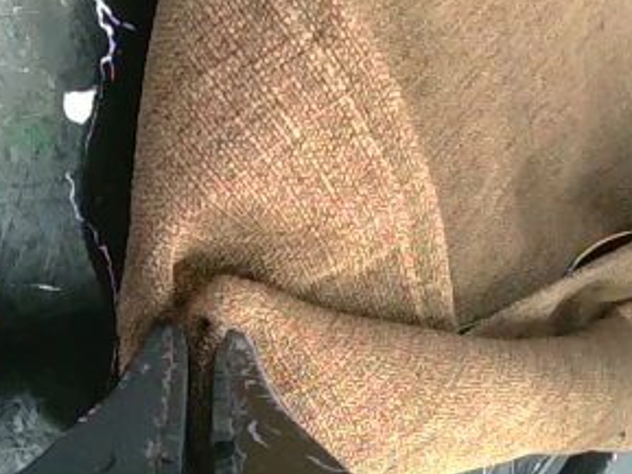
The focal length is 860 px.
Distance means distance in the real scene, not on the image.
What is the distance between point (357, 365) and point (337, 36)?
0.207ft

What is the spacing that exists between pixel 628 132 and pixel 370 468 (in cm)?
22.9

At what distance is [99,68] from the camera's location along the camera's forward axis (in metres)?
0.133

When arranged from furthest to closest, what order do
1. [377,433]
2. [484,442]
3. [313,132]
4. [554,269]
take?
[554,269] > [484,442] > [377,433] > [313,132]

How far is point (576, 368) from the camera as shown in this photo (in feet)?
0.744

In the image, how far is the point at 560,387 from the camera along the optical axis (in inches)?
8.59

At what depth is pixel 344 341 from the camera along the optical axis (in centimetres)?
16.5

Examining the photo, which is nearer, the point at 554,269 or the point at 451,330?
the point at 451,330

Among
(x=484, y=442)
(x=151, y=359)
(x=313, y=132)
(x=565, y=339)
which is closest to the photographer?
(x=151, y=359)

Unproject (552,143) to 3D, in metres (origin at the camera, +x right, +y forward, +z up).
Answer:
(0.068, 0.256, 0.027)

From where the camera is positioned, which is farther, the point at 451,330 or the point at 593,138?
the point at 593,138

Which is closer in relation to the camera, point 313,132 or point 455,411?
point 313,132

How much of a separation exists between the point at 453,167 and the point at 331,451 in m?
0.136

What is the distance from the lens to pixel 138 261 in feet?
0.456

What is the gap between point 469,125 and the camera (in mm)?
221

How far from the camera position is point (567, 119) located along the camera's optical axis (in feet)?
0.857

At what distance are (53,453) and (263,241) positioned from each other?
2.88 inches

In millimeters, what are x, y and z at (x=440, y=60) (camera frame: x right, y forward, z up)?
(29, 206, 42)

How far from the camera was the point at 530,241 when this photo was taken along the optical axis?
0.249 m

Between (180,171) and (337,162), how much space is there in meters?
0.031

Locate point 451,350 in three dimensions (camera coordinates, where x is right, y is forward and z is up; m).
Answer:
(0.029, 0.191, -0.025)

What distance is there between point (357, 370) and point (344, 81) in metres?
0.056

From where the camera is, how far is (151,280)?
140 mm
